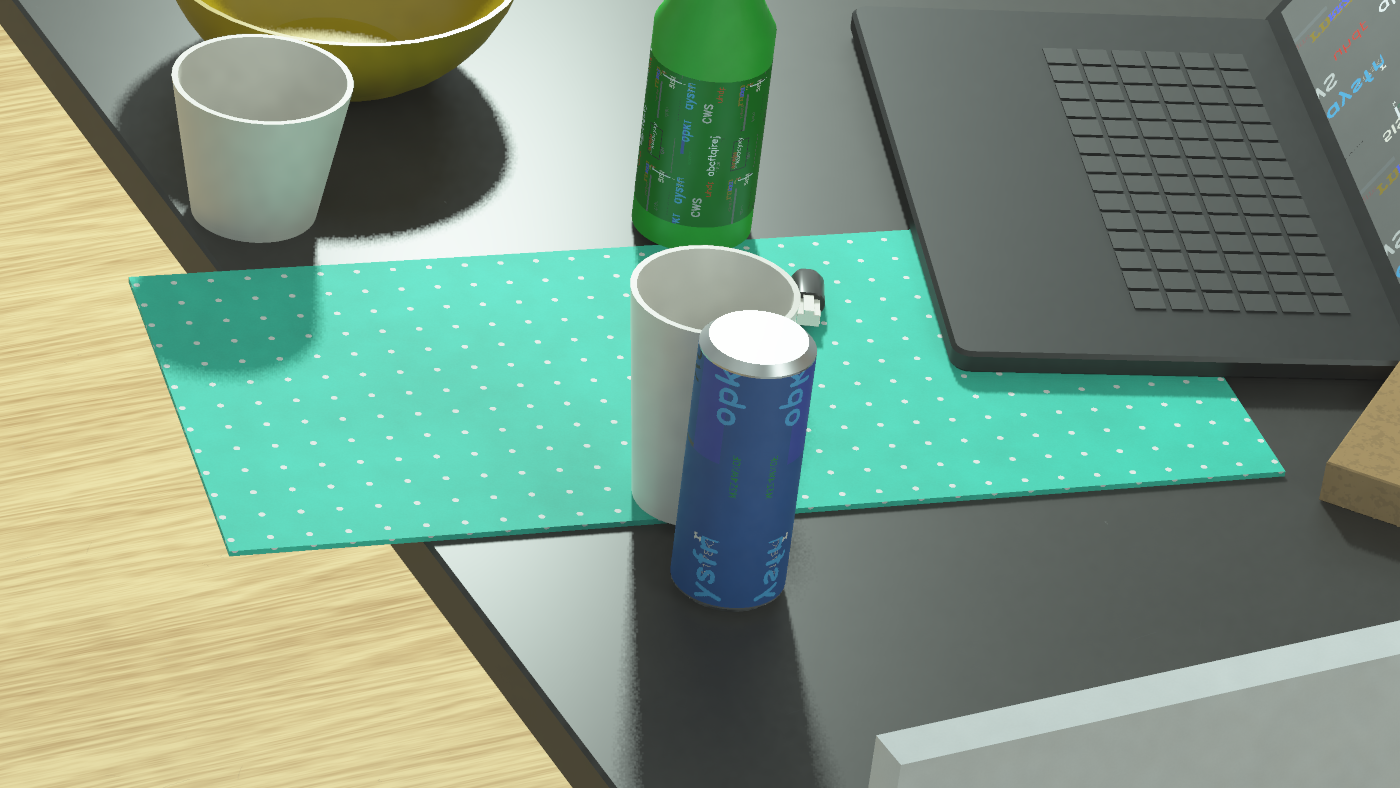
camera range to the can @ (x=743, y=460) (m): 2.40
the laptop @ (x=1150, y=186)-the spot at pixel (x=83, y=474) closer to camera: laptop @ (x=1150, y=186)
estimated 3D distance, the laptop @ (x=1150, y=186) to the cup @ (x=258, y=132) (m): 0.48
